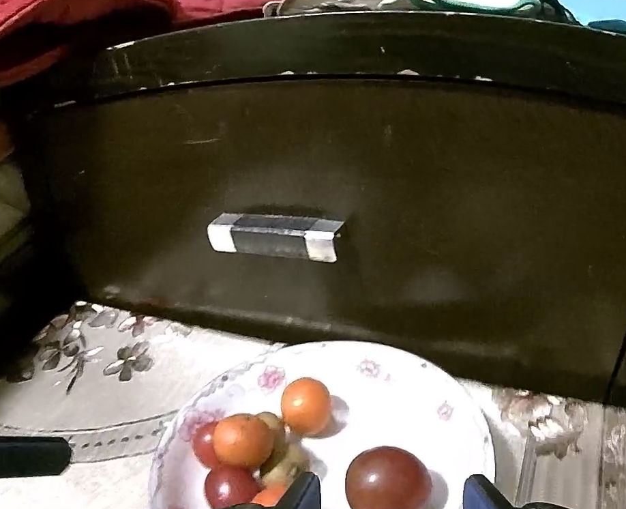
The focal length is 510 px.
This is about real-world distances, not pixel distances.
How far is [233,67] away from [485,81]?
0.463 feet

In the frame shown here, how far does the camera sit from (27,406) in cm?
33.9

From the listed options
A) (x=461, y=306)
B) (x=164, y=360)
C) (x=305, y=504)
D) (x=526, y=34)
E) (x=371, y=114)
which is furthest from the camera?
(x=164, y=360)

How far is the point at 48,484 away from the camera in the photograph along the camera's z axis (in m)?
0.27

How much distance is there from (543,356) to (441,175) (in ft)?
0.43

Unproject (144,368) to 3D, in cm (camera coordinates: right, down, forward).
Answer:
(-12.9, 8.1, 36.2)

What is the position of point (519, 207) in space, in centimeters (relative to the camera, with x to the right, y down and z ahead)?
(10.8, -2.8, 25.3)

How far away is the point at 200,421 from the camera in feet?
0.92

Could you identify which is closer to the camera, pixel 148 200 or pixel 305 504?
pixel 305 504

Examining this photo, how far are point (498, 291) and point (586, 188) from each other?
0.268 feet

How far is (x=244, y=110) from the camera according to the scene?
0.971 ft

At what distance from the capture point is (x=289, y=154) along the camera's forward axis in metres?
0.30

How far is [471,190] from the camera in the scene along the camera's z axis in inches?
10.28

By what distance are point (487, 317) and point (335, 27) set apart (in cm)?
19.0

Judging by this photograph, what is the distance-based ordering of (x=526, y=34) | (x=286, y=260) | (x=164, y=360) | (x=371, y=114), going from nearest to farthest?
1. (x=526, y=34)
2. (x=371, y=114)
3. (x=286, y=260)
4. (x=164, y=360)

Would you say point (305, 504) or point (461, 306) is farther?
point (461, 306)

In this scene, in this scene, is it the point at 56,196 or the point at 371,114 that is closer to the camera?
the point at 371,114

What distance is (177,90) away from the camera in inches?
12.08

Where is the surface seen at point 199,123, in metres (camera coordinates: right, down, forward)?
(-0.074, -0.086, 0.312)

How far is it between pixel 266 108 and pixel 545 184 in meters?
0.16

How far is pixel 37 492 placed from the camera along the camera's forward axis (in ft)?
0.88

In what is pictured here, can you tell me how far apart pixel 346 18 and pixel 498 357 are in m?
0.22

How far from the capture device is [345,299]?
330 mm
